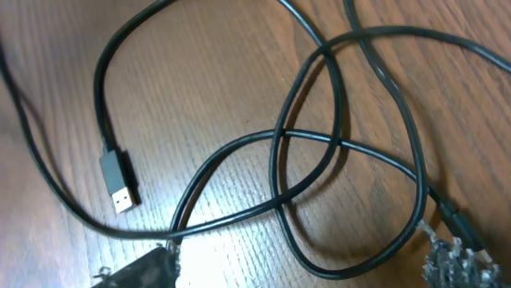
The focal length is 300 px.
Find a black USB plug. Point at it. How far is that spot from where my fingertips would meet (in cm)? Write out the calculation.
Where the fingertips would meet: at (292, 276), depth ≈ 9.5 cm
Black USB plug: at (115, 168), depth ≈ 19.4 cm
Forward = object depth − fingertip depth = 19.4 − 9.5 = 9.9 cm
Right of the fingertips ≈ -11.5 cm
Down from the fingertips ≈ -3.3 cm
Straight-line distance = √(forward² + right² + down²) = √(9.9² + (-11.5)² + (-3.3)²) = 15.5 cm
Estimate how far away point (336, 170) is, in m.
0.168
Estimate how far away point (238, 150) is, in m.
0.182
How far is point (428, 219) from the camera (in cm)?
15.3
